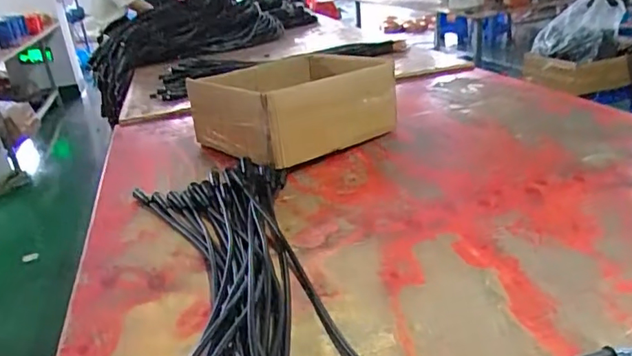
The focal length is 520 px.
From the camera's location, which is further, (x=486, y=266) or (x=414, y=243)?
(x=414, y=243)

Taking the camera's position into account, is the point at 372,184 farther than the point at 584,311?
Yes

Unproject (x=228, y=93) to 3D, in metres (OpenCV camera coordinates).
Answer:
(-0.195, -0.187, 1.156)

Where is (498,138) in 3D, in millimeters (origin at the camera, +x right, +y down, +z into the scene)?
(450, -97, 1290)

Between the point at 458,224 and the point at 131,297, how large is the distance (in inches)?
20.91

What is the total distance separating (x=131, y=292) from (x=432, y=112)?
102.0 centimetres

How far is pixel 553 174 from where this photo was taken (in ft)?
3.43

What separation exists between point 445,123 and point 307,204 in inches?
22.67

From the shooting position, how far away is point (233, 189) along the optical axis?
1035 mm

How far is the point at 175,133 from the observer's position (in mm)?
1518

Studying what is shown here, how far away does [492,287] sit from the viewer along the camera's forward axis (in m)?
0.69

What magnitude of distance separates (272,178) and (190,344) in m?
0.50

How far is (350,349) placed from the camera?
0.60 metres

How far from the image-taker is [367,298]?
71.1 centimetres

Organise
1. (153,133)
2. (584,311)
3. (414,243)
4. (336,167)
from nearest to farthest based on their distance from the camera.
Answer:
(584,311)
(414,243)
(336,167)
(153,133)

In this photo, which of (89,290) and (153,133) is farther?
(153,133)

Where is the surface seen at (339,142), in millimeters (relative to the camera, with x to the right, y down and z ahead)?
(58, -86, 1270)

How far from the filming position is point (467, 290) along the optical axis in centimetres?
68.9

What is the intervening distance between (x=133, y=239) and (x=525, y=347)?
66.8 cm

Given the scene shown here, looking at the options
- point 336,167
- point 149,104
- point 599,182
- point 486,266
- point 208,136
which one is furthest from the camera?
point 149,104

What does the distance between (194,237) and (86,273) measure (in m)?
0.18

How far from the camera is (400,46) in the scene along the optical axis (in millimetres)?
2465

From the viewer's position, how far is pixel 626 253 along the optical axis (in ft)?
2.47
